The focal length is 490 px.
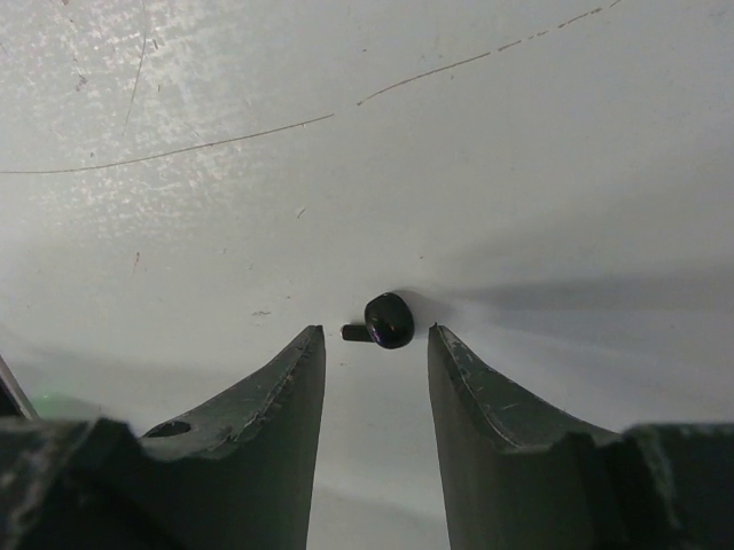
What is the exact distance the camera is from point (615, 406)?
14.8 centimetres

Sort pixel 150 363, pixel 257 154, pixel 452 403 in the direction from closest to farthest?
pixel 452 403
pixel 257 154
pixel 150 363

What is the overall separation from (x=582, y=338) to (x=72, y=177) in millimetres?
205

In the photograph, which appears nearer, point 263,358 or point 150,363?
point 263,358

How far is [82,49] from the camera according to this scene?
0.561ft

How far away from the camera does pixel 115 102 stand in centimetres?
17.7

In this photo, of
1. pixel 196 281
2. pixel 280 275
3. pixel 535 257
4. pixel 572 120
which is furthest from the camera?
pixel 196 281

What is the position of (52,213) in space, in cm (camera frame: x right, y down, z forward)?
(-14.3, -2.8, 22.5)

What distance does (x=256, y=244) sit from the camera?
0.591ft

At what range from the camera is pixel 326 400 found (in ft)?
0.675

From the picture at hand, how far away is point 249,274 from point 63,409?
22.5cm

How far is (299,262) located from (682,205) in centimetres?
11.7

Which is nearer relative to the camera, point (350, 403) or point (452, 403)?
point (452, 403)

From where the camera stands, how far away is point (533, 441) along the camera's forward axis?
6.4 cm

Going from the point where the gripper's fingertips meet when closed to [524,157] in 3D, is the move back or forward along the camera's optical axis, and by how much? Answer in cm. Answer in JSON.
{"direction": "back", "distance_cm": 2.4}

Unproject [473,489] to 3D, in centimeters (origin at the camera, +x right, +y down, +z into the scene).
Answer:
(1.7, 3.3, 7.6)

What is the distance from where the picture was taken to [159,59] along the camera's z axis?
6.26 inches

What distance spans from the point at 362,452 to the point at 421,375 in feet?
0.192

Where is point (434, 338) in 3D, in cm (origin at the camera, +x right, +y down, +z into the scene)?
(1.8, 1.7, 13.1)

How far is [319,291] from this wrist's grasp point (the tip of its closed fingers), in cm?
3.7

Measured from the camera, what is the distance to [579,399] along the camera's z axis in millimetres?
153

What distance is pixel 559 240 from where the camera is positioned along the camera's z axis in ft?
0.432

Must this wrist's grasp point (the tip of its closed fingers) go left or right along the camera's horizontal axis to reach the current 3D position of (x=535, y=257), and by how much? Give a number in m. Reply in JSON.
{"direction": "right", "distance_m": 0.044}

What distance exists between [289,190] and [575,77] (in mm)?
91

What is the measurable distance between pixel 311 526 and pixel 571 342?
0.618 feet

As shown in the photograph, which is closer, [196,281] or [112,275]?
[196,281]

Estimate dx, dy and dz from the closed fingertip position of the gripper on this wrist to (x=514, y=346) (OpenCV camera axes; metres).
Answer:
(0.043, 0.005, 0.004)
